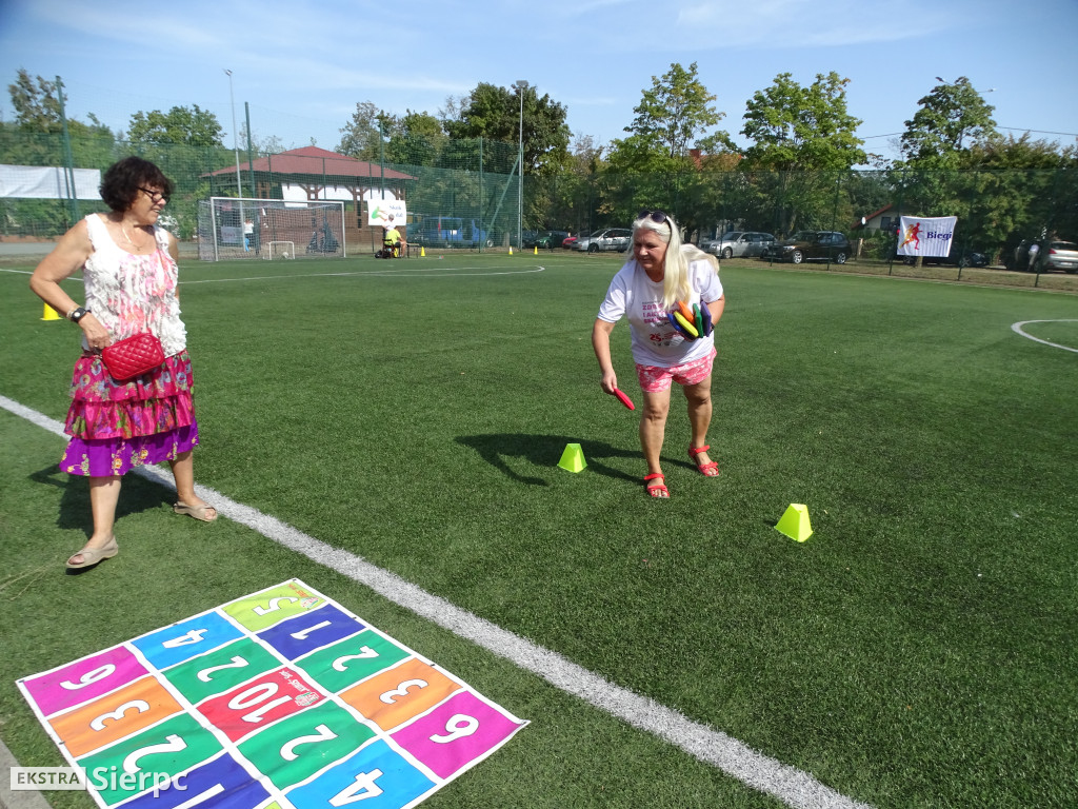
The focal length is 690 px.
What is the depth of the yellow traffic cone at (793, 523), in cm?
394.1
